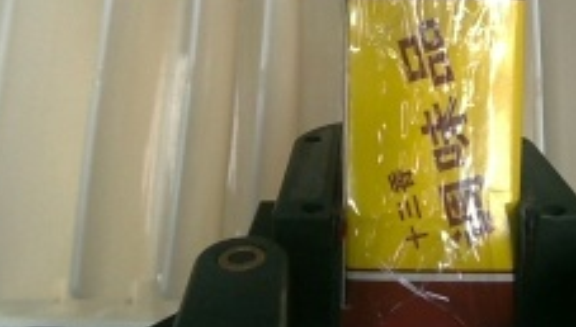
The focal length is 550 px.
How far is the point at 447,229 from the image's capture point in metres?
0.077

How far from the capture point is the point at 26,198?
0.178m

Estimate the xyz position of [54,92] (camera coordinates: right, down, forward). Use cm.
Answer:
(-7.5, -2.3, 19.0)

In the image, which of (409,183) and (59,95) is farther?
(59,95)

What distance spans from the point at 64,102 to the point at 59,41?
0.80 inches

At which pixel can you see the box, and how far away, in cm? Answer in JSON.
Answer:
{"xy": [430, 133], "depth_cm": 7.6}

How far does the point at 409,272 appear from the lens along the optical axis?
7.9 centimetres

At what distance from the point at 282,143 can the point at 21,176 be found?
0.083 meters

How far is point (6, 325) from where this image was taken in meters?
0.167

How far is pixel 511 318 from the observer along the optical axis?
77 mm

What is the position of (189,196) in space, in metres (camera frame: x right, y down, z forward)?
(-0.031, 0.011, 0.182)

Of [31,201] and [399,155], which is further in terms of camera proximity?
[31,201]

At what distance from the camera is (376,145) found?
0.252 ft

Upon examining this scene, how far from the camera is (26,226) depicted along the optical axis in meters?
0.178

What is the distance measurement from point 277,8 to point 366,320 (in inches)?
5.14

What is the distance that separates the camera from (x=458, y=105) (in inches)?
2.95

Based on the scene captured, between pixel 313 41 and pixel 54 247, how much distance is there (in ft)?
0.394

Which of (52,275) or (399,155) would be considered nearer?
(399,155)
